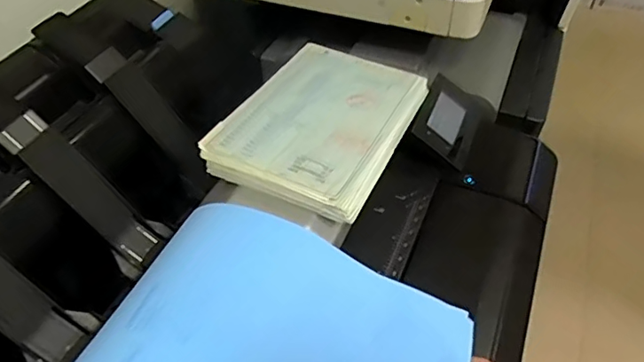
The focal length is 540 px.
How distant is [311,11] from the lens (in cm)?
110.8

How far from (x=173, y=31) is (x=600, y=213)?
1.792 metres

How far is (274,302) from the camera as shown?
0.601m

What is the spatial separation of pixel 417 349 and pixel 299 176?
25.2 centimetres

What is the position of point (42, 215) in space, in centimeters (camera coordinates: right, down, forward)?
(-38.0, 4.6, 72.8)

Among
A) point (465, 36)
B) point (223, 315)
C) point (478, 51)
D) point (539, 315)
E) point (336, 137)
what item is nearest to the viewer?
point (223, 315)

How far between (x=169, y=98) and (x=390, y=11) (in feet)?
1.443

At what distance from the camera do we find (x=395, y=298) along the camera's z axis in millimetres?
637

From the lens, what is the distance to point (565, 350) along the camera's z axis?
1610mm

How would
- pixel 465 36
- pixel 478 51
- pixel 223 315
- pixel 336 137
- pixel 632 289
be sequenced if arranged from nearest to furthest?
1. pixel 223 315
2. pixel 336 137
3. pixel 465 36
4. pixel 478 51
5. pixel 632 289

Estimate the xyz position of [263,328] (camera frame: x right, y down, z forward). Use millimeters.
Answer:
(-63, 160, 579)

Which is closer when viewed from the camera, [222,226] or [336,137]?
[222,226]

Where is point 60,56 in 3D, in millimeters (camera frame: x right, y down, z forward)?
(-363, -173, 744)

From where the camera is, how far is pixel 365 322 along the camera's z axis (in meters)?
0.610

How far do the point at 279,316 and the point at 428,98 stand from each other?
16.96 inches

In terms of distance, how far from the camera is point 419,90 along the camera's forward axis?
830 millimetres

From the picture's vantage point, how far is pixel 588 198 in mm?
2093

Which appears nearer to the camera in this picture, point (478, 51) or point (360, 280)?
point (360, 280)

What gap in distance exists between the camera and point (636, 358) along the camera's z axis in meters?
1.578

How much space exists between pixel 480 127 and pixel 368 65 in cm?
21.3

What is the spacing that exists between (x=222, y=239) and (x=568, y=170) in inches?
75.91

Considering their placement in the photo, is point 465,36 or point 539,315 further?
point 539,315

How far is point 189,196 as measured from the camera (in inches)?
32.43
